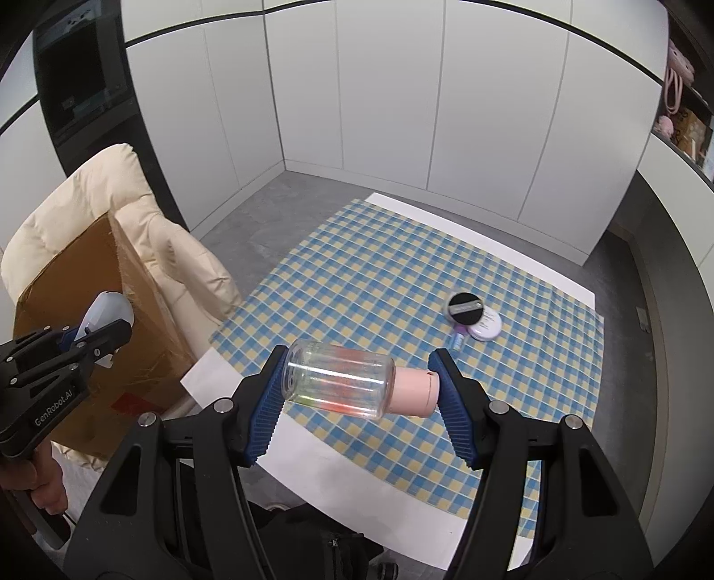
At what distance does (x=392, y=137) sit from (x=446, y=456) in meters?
1.234

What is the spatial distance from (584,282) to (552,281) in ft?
3.036

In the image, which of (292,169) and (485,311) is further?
(292,169)

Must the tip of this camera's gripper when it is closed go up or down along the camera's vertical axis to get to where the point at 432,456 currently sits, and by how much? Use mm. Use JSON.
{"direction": "down", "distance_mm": 173}

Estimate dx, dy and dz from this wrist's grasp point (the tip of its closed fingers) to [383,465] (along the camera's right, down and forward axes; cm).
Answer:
(2.8, 17.9, 13.8)

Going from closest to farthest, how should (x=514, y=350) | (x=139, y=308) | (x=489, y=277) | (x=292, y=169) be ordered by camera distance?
(x=139, y=308) → (x=514, y=350) → (x=489, y=277) → (x=292, y=169)

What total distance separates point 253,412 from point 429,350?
32.5cm

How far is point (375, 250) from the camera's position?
1.586 ft

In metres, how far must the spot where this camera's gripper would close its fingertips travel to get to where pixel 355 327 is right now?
0.261

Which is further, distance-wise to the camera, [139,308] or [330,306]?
[330,306]

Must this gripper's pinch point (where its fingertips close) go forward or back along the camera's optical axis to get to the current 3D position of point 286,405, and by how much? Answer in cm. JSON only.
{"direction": "forward", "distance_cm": 18.5}

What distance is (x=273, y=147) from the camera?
1.422 metres

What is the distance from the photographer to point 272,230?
1229 millimetres

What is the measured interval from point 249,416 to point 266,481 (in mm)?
762

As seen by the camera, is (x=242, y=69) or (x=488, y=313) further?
(x=242, y=69)

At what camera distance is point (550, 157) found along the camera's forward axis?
827 millimetres

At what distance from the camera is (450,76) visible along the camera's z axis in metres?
0.806

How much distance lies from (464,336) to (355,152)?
3.923 feet

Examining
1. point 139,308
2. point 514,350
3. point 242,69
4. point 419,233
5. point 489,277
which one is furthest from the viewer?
point 242,69

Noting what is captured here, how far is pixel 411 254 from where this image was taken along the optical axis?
477mm

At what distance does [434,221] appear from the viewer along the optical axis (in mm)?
537

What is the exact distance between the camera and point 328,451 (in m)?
0.280

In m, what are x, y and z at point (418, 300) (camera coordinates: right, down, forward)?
(0.093, 0.031, 0.416)

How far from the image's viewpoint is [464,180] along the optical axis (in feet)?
3.699

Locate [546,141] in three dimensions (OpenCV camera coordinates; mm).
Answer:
(743, -550, 792)

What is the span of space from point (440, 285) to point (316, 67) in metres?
1.216

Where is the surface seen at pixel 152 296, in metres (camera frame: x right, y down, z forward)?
(-0.301, 0.023, 0.322)
